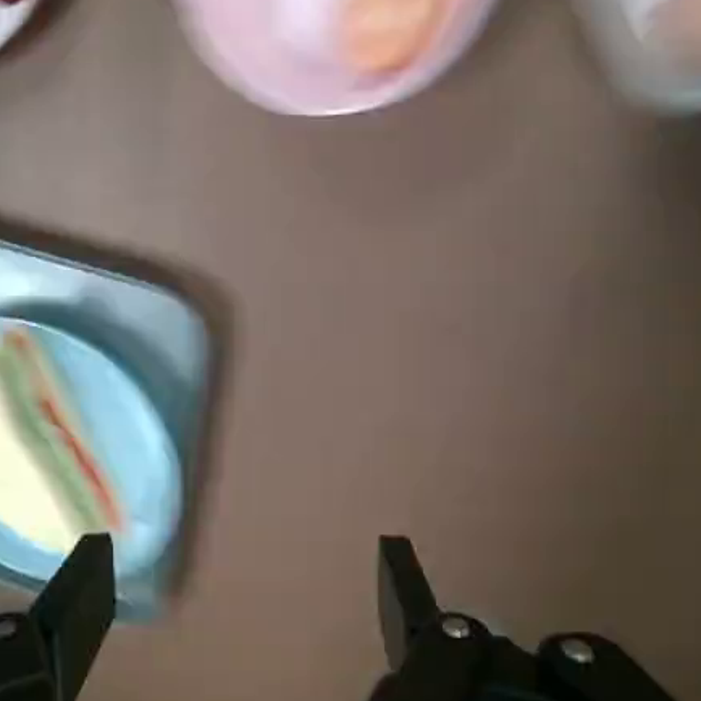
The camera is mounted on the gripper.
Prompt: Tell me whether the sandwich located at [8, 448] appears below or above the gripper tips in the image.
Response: above

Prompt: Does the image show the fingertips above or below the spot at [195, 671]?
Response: above

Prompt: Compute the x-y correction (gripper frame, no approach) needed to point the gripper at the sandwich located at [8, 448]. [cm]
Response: left 13.6, down 2.3

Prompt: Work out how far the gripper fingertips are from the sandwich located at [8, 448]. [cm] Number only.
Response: 21.7

